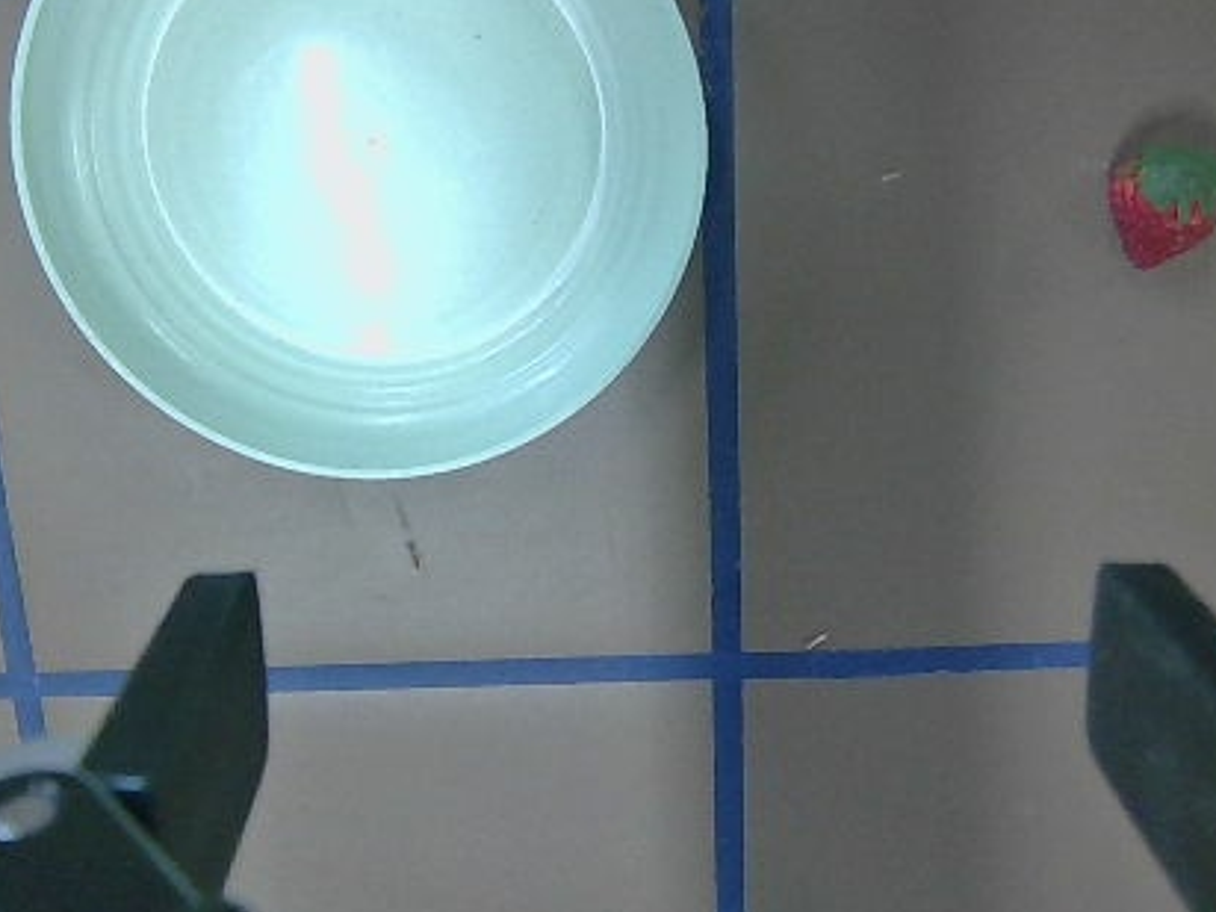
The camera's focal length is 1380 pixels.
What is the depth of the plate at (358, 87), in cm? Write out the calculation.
Real size ≈ 19.4 cm
Opposite edges: (13, 132), (703, 132)
Size in pixels = 703 − 13 = 690 px
Distance from the camera = focal length × real size ÷ size in pixels = 1380 × 19.4 ÷ 690 = 38.8 cm
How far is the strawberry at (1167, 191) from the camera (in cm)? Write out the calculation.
Real size ≈ 3.1 cm
Opposite edges: (1152, 146), (1187, 249)
Size in pixels = √((1187 − 1152)² + (249 − 146)²) = 109 px
Distance from the camera = focal length × real size ÷ size in pixels = 1380 × 3.1 ÷ 109 = 39.2 cm
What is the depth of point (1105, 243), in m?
0.415
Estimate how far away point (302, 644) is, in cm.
45.8
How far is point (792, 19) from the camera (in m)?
0.399
